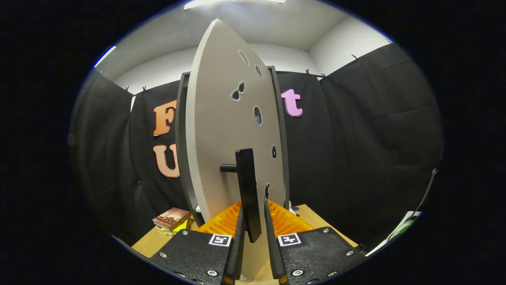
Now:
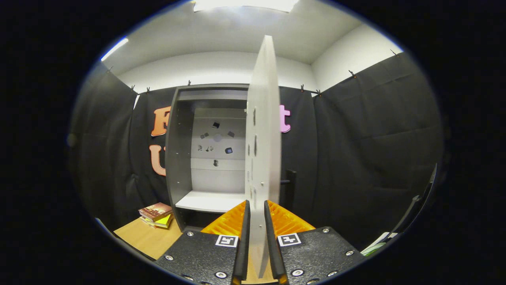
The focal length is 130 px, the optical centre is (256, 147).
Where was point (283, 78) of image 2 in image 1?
[283, 65]
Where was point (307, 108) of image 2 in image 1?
[316, 91]
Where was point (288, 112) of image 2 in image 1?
[298, 96]
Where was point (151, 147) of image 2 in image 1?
[155, 148]
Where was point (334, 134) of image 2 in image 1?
[346, 115]
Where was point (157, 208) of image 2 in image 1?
[172, 214]
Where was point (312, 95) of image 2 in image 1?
[318, 78]
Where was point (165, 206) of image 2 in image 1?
[180, 211]
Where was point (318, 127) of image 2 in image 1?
[329, 110]
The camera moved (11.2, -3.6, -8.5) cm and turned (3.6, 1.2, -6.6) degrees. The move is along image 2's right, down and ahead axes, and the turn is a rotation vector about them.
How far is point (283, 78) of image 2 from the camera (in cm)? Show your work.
Same point in image 1: (283, 65)
Lens distortion: too large to triangulate
Estimated depth ≈ 140.9 cm
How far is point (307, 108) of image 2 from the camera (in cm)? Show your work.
Same point in image 1: (316, 91)
Lens distortion: too large to triangulate
Estimated depth ≈ 129.0 cm
